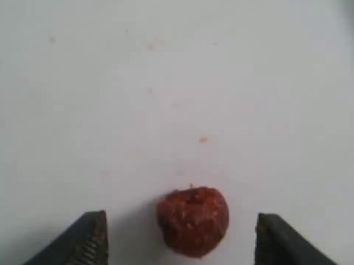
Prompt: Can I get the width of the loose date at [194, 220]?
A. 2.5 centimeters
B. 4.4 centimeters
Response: A.

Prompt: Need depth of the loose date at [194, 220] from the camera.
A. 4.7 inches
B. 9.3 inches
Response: A.

